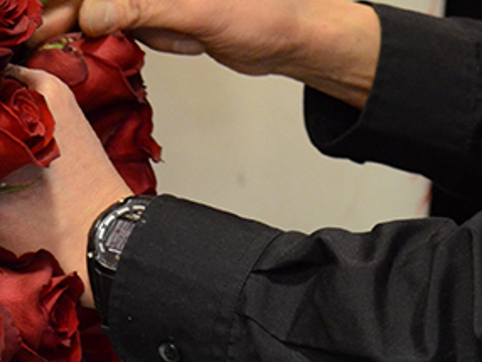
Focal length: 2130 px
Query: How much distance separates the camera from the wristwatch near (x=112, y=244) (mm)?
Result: It's roughly 945 millimeters from the lens.
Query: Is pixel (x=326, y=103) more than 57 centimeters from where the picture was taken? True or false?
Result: True
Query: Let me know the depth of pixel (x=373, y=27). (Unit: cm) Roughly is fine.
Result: I'd estimate 114 centimeters.
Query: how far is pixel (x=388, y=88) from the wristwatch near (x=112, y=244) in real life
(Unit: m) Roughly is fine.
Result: I get 0.27 meters.
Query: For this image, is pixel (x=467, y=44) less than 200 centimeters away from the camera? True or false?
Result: True
